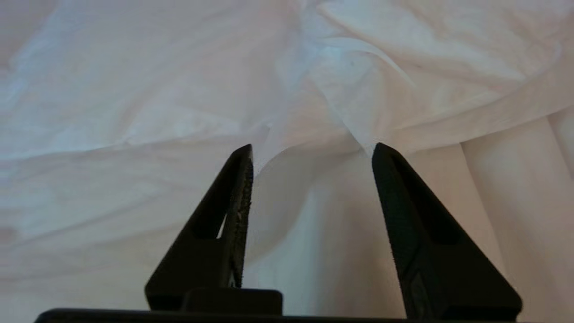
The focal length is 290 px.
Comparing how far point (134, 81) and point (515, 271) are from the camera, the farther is point (134, 81).
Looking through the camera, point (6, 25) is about 33.5cm away.
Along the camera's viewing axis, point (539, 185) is 16.5cm out.
